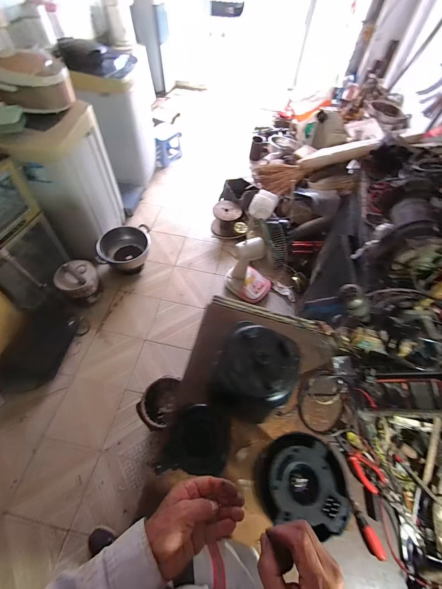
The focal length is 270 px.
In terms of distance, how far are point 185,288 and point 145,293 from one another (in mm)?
262

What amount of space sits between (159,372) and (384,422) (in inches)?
43.90

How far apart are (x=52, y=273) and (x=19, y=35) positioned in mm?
1662

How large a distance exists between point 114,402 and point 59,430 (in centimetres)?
26.6

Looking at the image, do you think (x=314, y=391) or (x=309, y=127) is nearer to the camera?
(x=314, y=391)

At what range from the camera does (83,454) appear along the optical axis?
129.8cm

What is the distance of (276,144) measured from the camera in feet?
8.121

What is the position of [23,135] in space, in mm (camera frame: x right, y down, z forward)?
(-894, -719, 1235)

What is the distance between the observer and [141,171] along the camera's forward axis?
2159mm

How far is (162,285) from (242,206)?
0.868 m

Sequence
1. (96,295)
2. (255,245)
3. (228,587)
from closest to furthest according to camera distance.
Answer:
(228,587), (255,245), (96,295)

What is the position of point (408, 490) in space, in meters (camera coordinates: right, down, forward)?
(0.450, 0.471, 0.655)

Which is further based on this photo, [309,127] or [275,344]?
[309,127]

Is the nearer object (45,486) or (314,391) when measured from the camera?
(314,391)

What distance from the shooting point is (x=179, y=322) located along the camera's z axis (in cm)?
166.6

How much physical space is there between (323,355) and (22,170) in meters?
1.537

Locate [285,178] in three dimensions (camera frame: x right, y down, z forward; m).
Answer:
(0.500, -0.896, 2.095)

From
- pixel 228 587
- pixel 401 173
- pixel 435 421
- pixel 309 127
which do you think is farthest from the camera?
pixel 309 127

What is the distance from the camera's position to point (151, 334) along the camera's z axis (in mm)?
1629

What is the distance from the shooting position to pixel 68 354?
1494mm

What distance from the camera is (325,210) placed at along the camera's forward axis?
6.375 feet

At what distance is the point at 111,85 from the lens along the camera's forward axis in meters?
1.664

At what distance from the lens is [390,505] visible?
630mm
